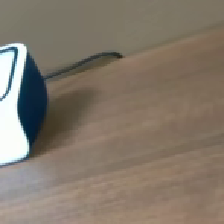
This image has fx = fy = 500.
Q: From the camera, how far is the spot at pixel (133, 32)?
A: 63 cm
Q: Compare the depth of the spot at pixel (93, 147) and the spot at pixel (104, 191); which is closer to the camera?
A: the spot at pixel (104, 191)
Q: Estimate the true distance between the spot at pixel (93, 147) and the spot at pixel (151, 63).
A: 15 cm
Q: Estimate the distance from the camera to the spot at pixel (151, 63).
A: 60 cm
Q: Estimate how far from the lens the spot at pixel (206, 61) is.
A: 55 cm
